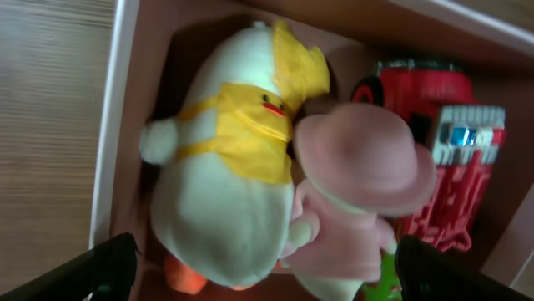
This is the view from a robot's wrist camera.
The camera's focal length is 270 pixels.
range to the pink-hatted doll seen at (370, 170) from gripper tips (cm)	5.8
